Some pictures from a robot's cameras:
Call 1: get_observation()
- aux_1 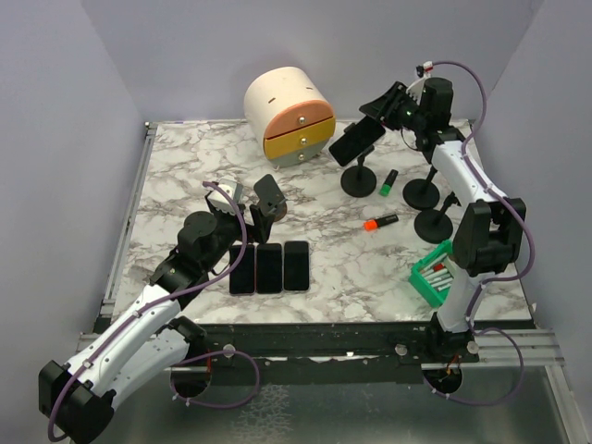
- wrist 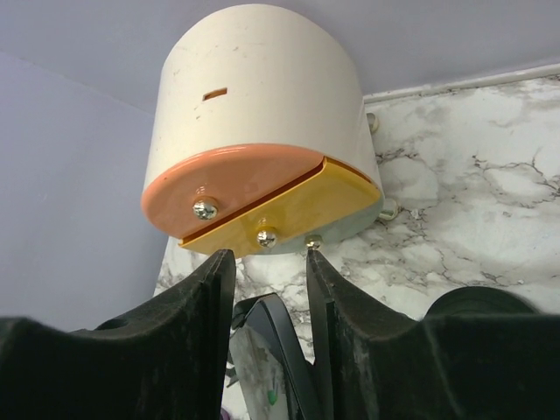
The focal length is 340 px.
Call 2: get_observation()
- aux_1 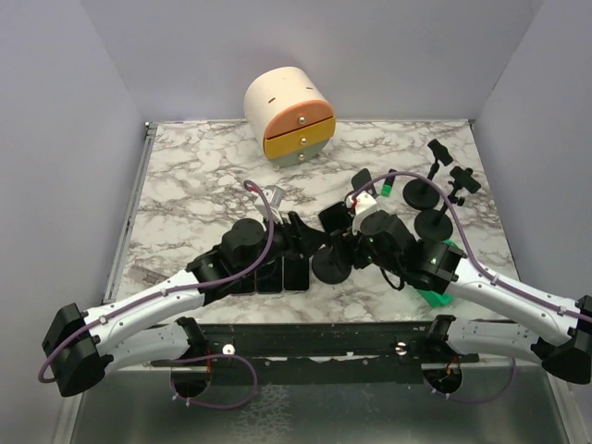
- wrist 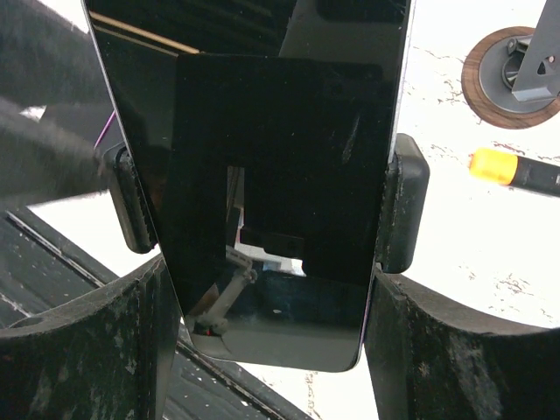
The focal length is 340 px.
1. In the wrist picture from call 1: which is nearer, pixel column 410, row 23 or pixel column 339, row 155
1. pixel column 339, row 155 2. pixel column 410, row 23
1
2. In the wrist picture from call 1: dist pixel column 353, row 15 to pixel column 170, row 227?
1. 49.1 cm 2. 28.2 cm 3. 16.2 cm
2
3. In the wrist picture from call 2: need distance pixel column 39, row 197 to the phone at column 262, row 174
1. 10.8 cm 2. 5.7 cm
2
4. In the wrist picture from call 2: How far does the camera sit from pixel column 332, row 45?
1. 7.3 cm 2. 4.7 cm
1
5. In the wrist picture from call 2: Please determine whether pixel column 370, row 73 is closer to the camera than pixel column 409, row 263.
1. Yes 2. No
1
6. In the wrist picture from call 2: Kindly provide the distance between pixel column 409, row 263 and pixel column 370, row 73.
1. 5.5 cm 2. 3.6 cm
1
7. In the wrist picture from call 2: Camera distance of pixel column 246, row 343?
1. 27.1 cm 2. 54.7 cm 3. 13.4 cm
3
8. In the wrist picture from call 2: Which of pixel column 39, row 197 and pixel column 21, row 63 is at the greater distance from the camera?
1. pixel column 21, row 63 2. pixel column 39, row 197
1
